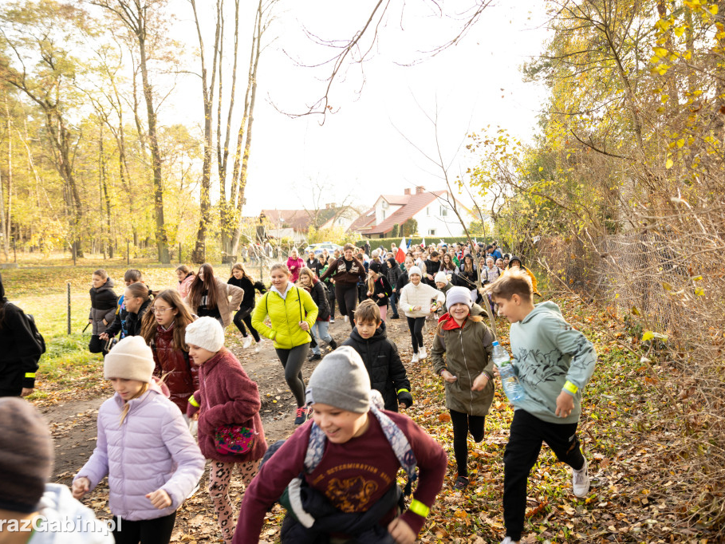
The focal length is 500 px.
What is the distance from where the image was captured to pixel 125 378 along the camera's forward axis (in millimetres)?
3076

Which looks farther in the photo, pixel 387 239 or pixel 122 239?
pixel 387 239

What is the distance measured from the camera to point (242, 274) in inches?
405

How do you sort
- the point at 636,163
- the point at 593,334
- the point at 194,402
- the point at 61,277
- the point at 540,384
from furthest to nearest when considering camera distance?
the point at 61,277 > the point at 593,334 > the point at 636,163 > the point at 194,402 > the point at 540,384

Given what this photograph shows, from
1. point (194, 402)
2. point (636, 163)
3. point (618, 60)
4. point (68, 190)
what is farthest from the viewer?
point (68, 190)

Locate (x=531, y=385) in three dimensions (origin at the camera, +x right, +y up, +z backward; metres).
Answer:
(1.26, -0.85, -3.75)

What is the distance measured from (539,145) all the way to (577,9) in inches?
395

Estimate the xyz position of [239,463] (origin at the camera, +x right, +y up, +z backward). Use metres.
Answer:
(-0.98, -1.52, -3.93)

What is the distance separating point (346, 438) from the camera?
2.28 meters

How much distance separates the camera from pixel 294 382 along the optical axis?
6.57 m

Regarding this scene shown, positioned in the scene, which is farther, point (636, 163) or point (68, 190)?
point (68, 190)

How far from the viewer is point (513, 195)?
1468cm

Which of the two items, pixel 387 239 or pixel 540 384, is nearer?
pixel 540 384

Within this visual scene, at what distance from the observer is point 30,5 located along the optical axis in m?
26.1

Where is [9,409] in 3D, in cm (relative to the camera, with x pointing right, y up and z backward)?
(-123, -48, -169)

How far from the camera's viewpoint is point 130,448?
298 centimetres

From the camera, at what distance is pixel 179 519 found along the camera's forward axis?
474 centimetres

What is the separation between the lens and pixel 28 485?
5.50ft

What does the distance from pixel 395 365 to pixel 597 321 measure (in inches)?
250

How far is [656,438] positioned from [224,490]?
4.41 metres

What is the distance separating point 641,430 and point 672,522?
184cm

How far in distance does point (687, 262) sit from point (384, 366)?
284 cm

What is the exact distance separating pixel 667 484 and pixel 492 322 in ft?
9.82
